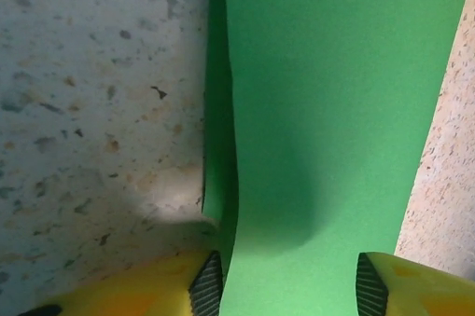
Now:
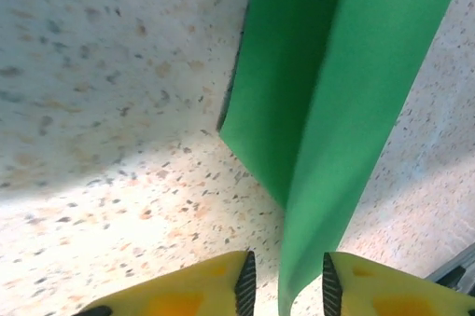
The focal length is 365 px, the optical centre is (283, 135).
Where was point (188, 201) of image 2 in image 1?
hidden
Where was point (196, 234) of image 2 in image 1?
out of view
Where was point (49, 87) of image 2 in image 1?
out of view
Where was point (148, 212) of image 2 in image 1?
out of view
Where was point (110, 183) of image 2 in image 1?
out of view
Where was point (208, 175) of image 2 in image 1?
hidden
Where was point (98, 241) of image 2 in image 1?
out of view
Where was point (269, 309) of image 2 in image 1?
out of view
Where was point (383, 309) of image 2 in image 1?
on the gripper
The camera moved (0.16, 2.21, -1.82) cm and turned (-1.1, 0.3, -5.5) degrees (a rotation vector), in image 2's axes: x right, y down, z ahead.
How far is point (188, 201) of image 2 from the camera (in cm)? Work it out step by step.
Match in image 1: hidden, so can't triangulate
Depth by eye ≈ 12.1 cm
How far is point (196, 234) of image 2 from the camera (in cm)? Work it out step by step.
Match in image 1: out of view, so can't triangulate
Depth by eye ≈ 13.2 cm
